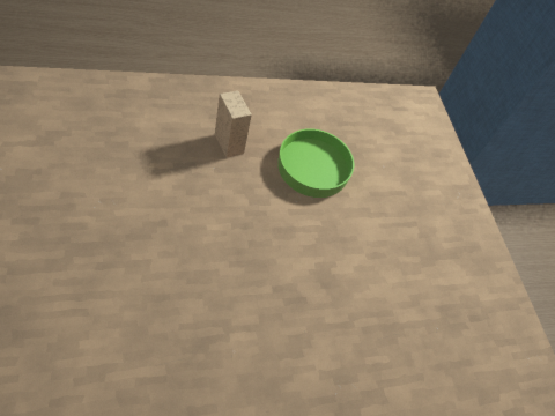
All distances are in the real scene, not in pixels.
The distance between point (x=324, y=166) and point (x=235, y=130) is 6.0 inches.
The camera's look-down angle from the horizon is 55°.
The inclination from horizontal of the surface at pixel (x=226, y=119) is 89°.
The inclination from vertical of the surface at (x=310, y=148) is 90°.
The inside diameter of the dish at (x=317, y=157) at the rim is 4.3 inches.
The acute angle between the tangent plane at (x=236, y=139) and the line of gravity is 0°.
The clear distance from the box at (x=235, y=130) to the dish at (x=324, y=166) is 2.0 inches.
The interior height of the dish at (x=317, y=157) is 0.8 inches.
